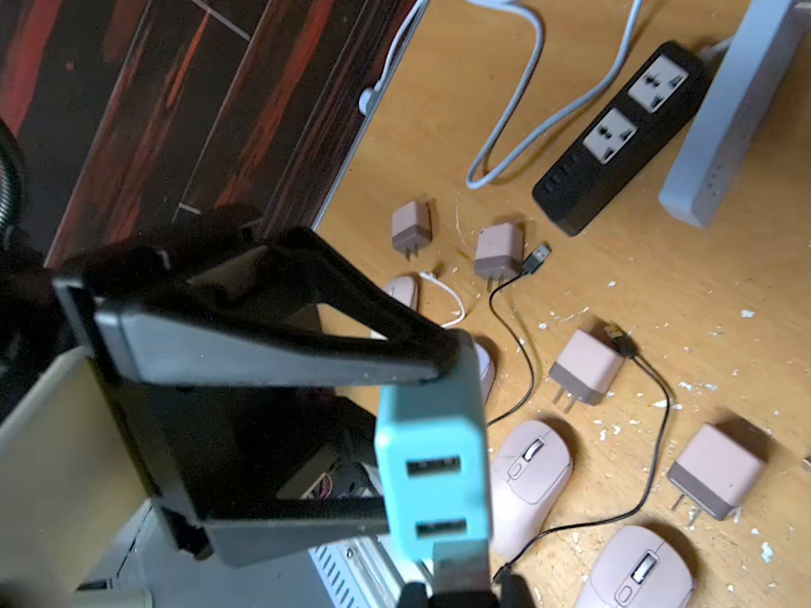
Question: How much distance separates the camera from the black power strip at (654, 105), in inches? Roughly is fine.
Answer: 16 in or so.

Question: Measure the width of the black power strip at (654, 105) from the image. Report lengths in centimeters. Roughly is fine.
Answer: About 6 cm.

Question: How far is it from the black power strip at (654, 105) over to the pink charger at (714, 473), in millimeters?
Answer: Somewhere around 262 mm.

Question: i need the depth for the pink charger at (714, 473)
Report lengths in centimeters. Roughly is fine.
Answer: I'd say 31 cm.

